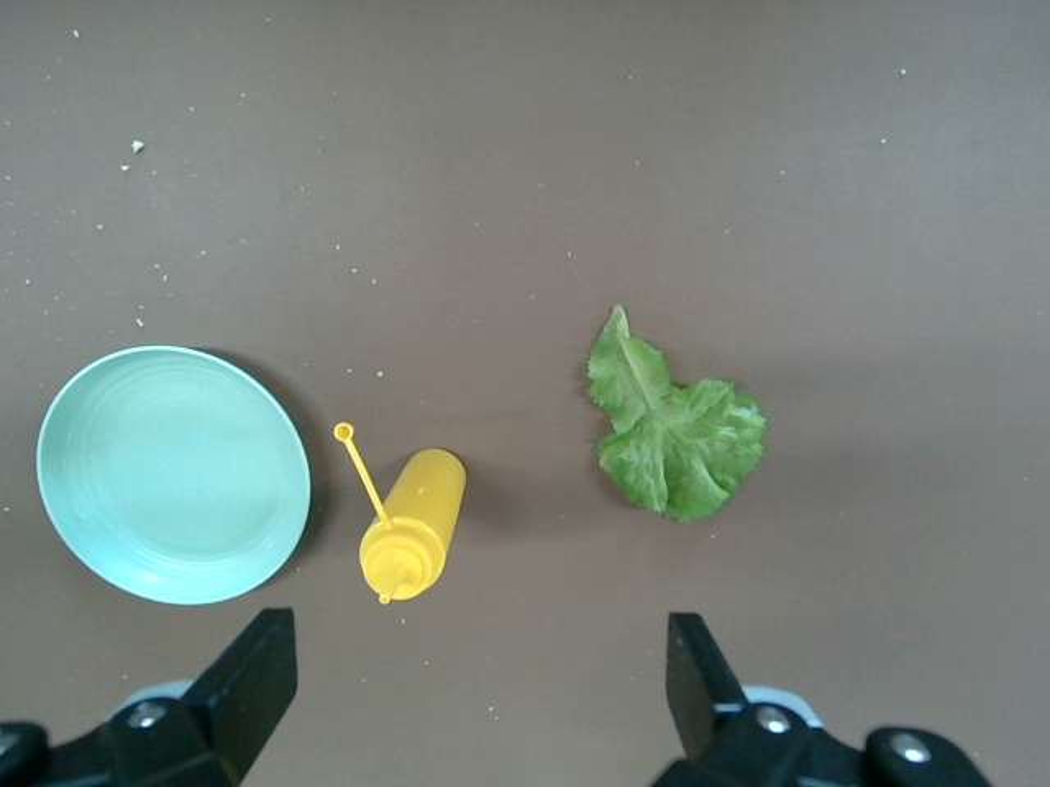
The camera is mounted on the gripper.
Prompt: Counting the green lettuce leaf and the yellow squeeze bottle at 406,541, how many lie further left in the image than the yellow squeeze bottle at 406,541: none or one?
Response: none

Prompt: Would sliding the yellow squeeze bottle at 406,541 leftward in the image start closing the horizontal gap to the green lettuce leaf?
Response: no

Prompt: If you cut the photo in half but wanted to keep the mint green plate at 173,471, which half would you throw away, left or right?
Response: right

